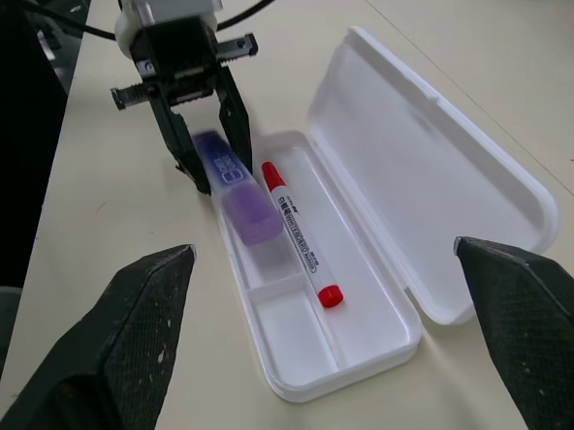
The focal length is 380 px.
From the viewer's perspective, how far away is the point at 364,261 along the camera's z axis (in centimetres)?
24.3

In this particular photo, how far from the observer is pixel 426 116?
0.21m

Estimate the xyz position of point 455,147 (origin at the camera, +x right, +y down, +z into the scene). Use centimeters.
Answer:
(8.5, -3.4, 19.0)

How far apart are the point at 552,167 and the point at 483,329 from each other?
27.7 centimetres

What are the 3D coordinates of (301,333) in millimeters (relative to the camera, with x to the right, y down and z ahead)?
(8, 67, 215)

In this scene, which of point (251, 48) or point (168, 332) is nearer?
point (168, 332)

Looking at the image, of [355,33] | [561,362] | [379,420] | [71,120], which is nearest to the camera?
[561,362]

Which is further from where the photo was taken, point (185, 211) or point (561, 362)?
point (185, 211)

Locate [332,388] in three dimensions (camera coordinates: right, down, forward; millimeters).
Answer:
(23, 89, 194)

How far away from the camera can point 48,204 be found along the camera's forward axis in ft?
0.95

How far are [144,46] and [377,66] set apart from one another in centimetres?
14.1

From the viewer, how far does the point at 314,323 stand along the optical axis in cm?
21.8

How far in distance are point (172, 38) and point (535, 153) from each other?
293 mm

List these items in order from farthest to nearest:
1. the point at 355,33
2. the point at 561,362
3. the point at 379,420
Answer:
the point at 355,33, the point at 379,420, the point at 561,362

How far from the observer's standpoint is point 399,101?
0.22 meters

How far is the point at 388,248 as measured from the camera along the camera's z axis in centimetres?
24.2

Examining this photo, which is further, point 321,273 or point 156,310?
point 321,273

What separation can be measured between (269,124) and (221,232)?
12.7cm

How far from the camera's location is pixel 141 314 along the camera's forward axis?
68 mm

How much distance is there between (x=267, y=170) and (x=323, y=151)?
0.05 m

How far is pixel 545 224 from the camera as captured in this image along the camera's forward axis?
0.15 m

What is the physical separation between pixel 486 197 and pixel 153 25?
187mm

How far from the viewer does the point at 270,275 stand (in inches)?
9.35
